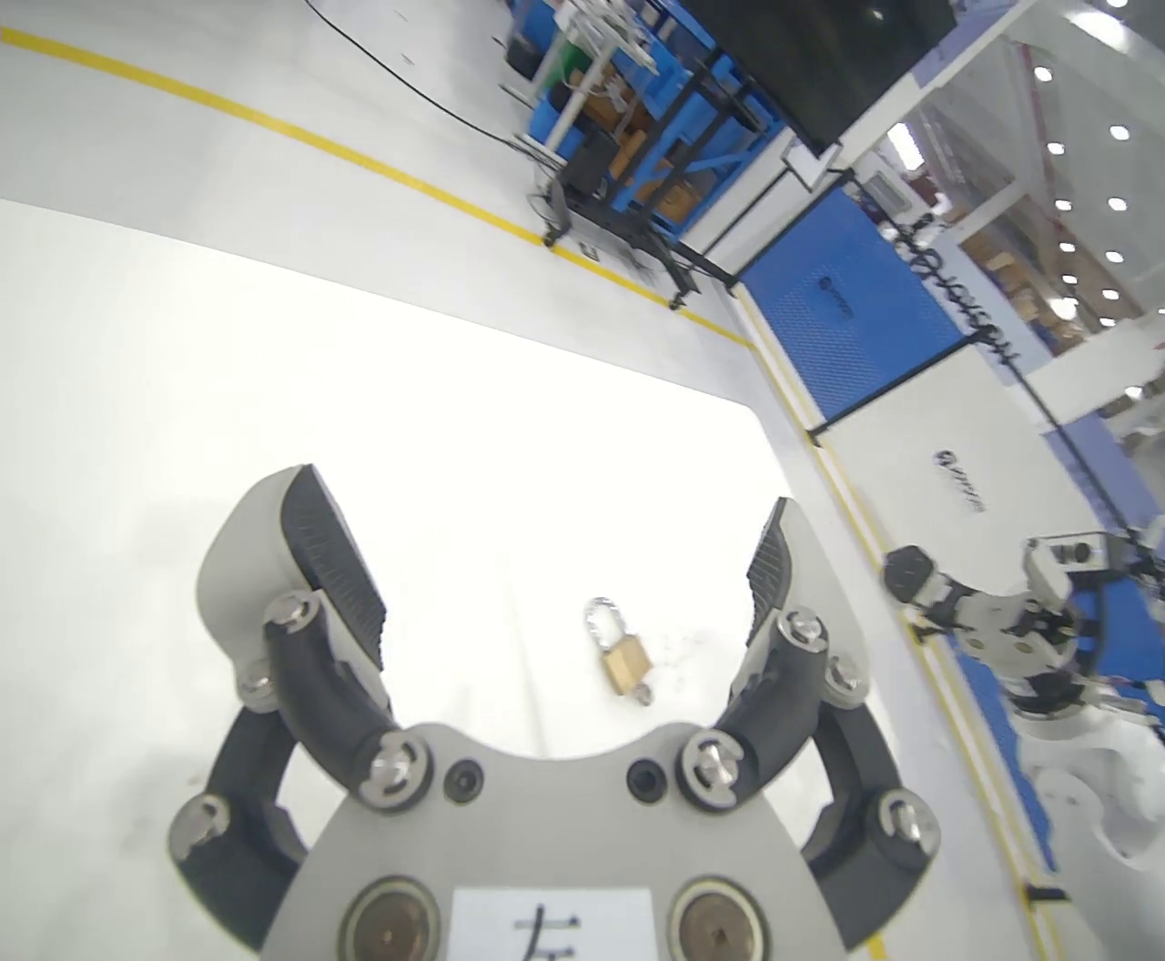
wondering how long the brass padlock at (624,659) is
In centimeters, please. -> approximately 9.8 cm
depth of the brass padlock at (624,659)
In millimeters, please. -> approximately 361 mm
